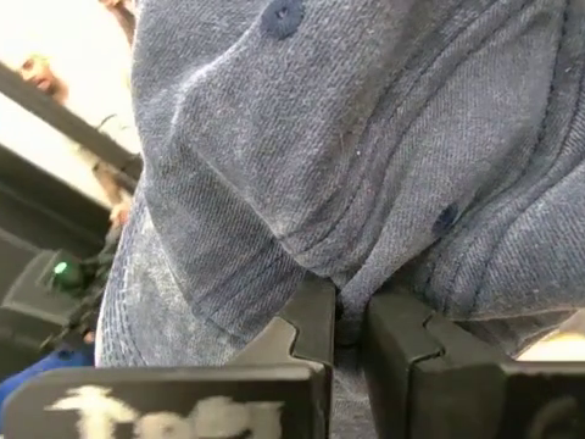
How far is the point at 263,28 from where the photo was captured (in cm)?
8.3

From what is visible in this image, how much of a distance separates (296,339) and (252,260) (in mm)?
44

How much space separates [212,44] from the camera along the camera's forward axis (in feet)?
0.32

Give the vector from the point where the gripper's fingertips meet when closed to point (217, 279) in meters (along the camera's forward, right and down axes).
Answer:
(0.003, -0.037, -0.002)

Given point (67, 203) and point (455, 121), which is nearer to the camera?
point (455, 121)

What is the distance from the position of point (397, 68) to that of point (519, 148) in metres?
0.04

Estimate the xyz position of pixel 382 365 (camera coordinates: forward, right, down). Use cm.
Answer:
(7.5, 1.7, 2.8)

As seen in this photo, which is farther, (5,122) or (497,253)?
(5,122)

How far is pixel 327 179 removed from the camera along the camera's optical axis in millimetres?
87

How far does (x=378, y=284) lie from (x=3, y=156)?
81.47 inches

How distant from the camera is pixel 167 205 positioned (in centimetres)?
11.0

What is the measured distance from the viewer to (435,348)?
6.1cm

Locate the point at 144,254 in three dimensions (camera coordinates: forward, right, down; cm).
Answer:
(14.3, -5.2, 1.2)

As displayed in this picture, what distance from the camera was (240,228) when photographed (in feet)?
0.34

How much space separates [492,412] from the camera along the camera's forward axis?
39mm

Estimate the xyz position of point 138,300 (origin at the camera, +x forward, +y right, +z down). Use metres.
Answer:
(0.146, -0.055, 0.029)

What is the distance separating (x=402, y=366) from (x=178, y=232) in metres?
0.07

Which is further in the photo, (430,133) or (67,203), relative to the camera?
(67,203)

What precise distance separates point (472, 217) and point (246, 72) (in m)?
0.06

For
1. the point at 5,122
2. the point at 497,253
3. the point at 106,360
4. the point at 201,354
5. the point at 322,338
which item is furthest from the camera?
the point at 5,122

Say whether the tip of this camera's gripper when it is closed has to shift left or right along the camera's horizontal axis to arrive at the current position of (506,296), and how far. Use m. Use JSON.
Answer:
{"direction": "right", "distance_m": 0.032}

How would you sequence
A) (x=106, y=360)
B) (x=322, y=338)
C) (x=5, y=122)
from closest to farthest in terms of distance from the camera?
1. (x=322, y=338)
2. (x=106, y=360)
3. (x=5, y=122)

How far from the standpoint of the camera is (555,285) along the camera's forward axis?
83 mm

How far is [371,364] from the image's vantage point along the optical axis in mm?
84

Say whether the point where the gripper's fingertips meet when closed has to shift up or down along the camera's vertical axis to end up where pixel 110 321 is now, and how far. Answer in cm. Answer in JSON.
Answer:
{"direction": "down", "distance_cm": 2.1}

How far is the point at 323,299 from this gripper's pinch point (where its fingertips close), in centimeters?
2.9

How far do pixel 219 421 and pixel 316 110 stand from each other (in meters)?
0.06
